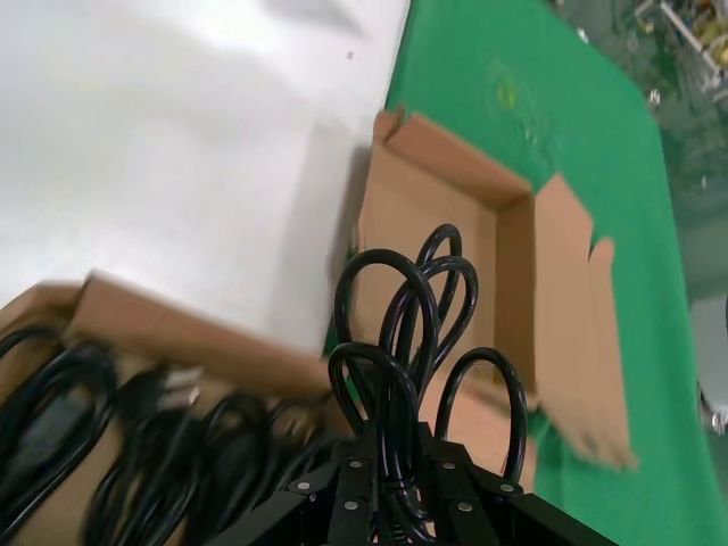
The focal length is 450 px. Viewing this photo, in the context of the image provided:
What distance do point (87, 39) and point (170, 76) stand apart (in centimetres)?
6.4

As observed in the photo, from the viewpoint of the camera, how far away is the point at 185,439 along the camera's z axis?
10.45 inches

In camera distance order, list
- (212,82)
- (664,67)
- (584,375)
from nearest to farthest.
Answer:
(212,82), (584,375), (664,67)

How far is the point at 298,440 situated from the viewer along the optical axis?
0.994 ft

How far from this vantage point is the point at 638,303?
0.651 meters

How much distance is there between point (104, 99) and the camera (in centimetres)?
34.6

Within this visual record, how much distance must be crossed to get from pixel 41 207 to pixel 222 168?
133 mm

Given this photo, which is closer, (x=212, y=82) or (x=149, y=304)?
(x=149, y=304)

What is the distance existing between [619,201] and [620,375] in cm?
30.3

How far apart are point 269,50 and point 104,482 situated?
1.307ft

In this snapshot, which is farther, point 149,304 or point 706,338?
point 706,338

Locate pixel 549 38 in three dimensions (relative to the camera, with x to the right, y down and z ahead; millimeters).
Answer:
(321, -416, 772)

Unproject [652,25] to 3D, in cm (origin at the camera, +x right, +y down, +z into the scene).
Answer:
(234.7, -205.4, 361.6)

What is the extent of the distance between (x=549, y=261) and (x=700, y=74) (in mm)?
4304

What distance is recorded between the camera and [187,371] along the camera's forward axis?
0.969 ft

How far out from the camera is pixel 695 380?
64.6cm

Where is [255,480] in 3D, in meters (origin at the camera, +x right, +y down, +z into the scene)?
(-0.067, 0.124, 0.267)

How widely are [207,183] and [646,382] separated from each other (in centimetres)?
60.2

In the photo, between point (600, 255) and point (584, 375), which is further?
point (600, 255)

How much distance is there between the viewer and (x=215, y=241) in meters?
0.355

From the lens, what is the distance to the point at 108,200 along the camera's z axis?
324 mm

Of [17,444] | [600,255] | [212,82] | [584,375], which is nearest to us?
[17,444]

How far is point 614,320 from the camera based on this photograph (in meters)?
0.601
